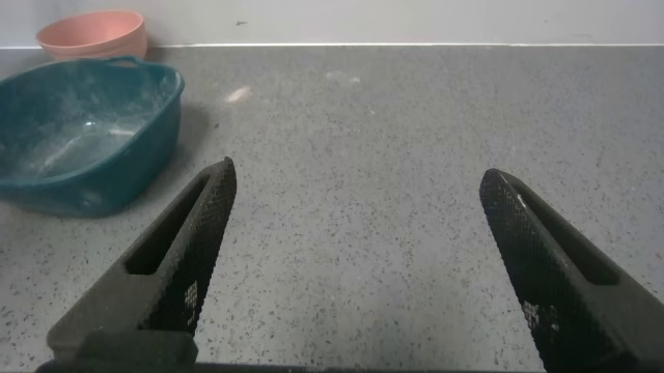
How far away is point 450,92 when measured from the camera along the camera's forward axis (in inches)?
19.14

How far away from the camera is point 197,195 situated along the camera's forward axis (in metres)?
0.099

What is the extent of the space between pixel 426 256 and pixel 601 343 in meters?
0.231

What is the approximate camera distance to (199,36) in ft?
2.001

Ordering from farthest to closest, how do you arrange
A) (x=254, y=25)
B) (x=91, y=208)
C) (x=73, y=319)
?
(x=254, y=25), (x=91, y=208), (x=73, y=319)

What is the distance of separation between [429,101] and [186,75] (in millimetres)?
386

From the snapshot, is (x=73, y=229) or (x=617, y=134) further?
(x=617, y=134)

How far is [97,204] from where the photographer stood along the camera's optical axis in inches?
12.31

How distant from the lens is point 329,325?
0.252 meters

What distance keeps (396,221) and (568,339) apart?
0.247m

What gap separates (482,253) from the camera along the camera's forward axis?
0.294 metres

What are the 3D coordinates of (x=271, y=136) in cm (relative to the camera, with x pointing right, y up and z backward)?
(-7.3, 6.8, -42.2)

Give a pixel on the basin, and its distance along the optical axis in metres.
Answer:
(77, 131), 0.417 metres

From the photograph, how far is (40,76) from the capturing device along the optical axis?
39.3 centimetres

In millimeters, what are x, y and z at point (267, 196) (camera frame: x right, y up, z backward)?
(-64, -6, -349)

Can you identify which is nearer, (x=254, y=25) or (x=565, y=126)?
(x=565, y=126)

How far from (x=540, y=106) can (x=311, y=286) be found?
0.401 metres

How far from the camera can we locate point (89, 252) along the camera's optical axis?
11.98 inches
